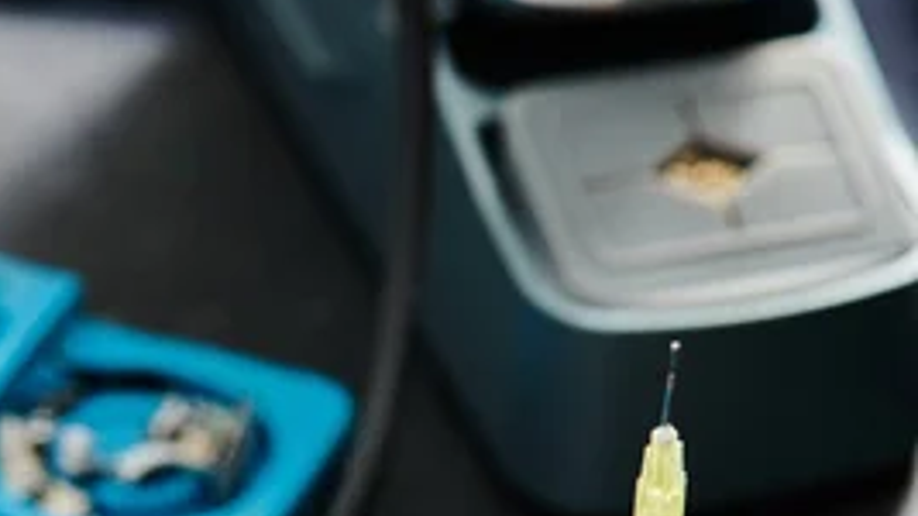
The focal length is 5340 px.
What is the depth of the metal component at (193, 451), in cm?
77.1
